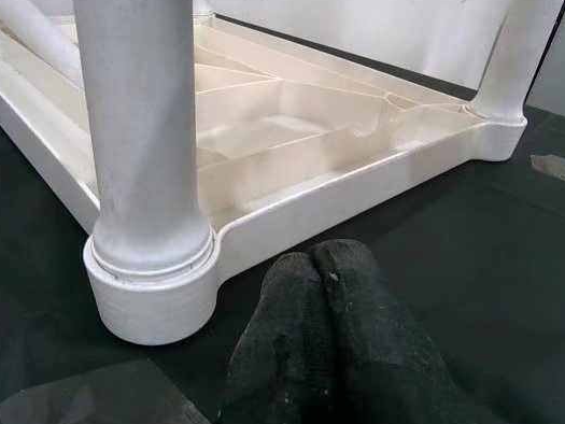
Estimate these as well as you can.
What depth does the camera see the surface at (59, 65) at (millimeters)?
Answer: 283 millimeters
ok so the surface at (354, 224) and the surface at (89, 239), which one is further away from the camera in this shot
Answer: The surface at (354, 224)
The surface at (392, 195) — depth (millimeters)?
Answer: 226 millimeters
